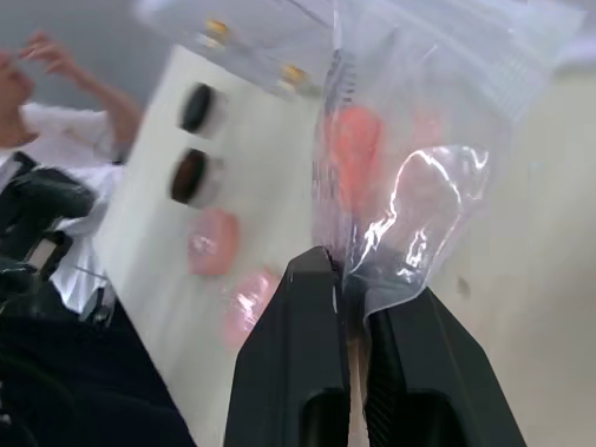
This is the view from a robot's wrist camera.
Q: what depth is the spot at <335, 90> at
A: Around 93 millimeters.
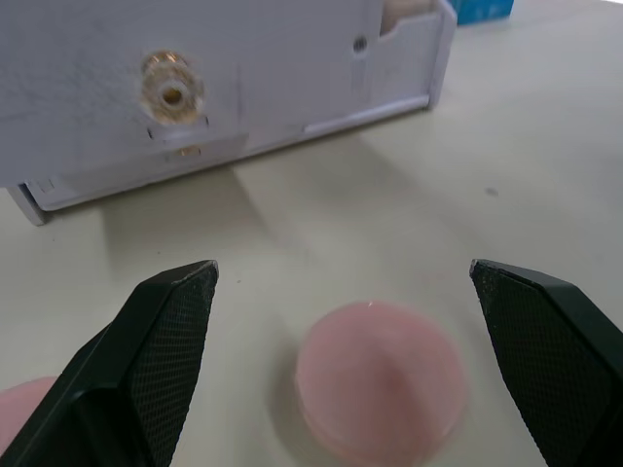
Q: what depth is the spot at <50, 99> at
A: Around 108 millimeters.
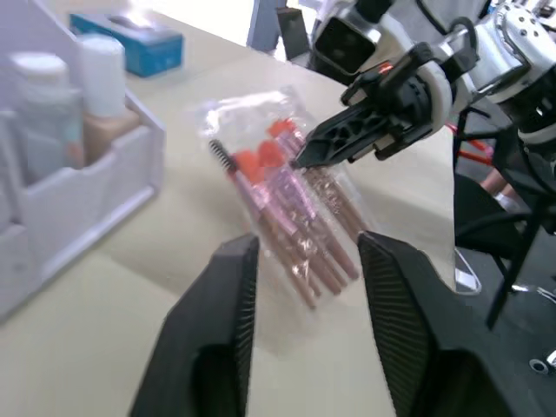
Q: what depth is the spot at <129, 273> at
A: Around 239 millimeters.
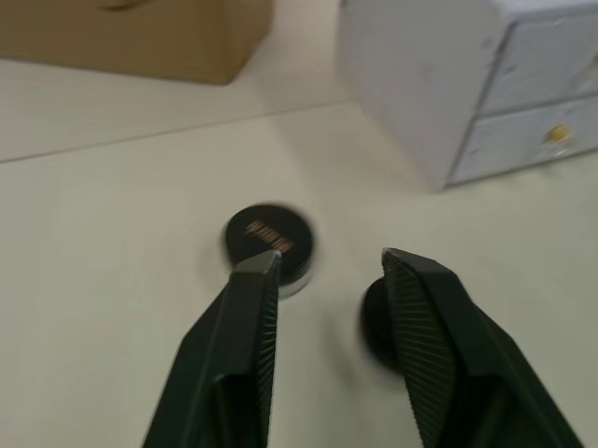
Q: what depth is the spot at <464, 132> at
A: Around 210 millimeters.
